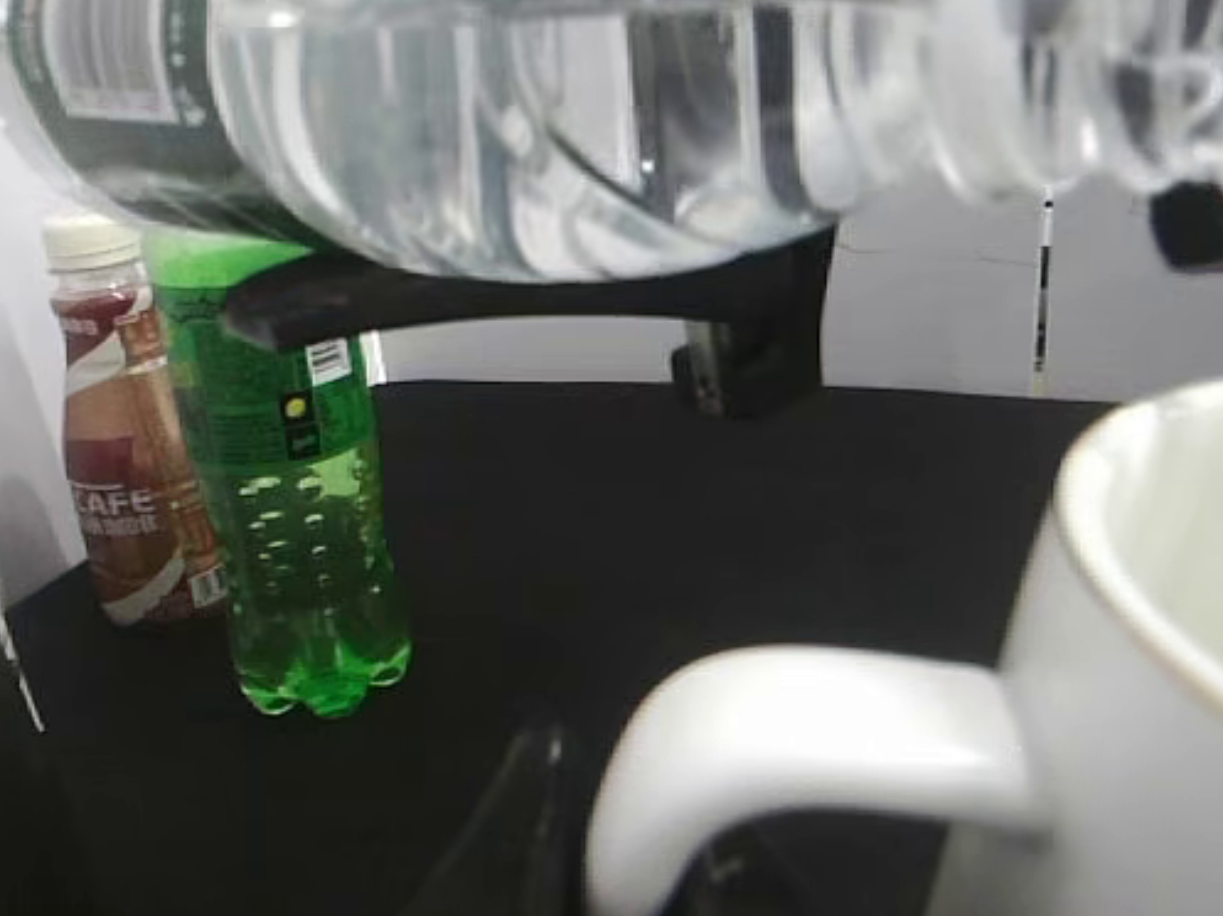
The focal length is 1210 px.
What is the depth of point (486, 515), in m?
0.55
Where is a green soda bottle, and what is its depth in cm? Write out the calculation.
Position in the image: (298, 466)
Edge pixels: (201, 484), (377, 446)
Size in the image = √((377 - 201)² + (484 - 446)²) = 180 px
Real size ≈ 5.7 cm
Depth = focal length × real size / size in the image = 1210 × 5.7 / 180 = 38.3 cm
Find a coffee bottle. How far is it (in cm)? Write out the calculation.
Position in the image: (126, 429)
Edge pixels: (70, 214), (166, 619)
Size in the image = √((166 - 70)² + (619 - 214)²) = 416 px
Real size ≈ 15.3 cm
Depth = focal length × real size / size in the image = 1210 × 15.3 / 416 = 44.5 cm
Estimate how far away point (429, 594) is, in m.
0.48
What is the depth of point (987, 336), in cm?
76.8
